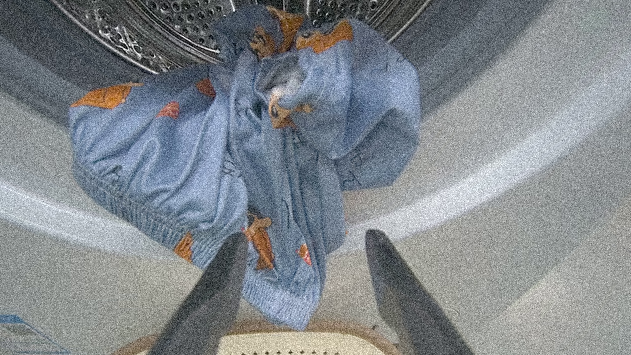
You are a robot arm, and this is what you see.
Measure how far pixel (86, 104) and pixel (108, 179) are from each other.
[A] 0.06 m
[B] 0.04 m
[B] 0.04 m
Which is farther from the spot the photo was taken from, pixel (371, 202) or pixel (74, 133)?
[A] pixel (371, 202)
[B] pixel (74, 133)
[A] pixel (371, 202)
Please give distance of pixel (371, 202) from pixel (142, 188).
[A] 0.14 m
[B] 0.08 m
[A] 0.14 m
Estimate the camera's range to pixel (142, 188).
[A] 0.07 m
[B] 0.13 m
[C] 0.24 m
[B] 0.13 m
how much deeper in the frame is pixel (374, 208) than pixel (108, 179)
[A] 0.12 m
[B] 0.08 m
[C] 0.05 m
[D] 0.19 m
[B] 0.08 m
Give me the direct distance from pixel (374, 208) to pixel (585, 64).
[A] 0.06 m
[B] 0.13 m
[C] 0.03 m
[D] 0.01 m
[B] 0.13 m
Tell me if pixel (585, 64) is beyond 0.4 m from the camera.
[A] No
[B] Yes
[A] No
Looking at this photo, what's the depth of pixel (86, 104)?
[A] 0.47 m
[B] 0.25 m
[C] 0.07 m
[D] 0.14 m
[D] 0.14 m
